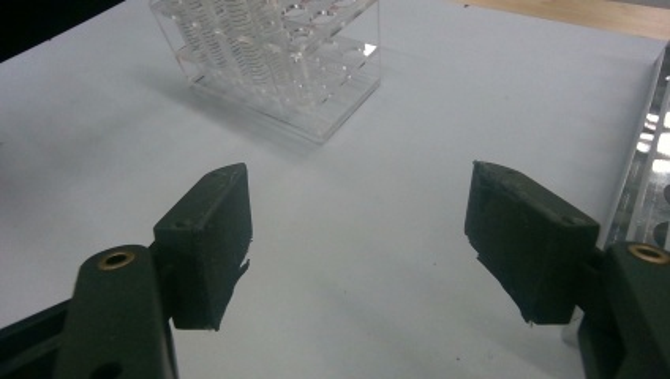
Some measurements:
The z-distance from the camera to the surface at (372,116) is 10 in.
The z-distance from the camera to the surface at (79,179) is 10 in.
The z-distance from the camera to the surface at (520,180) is 3 in.
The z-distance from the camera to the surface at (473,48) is 12 in.
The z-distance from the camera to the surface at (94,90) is 13 in.
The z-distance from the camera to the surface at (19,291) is 8 in.
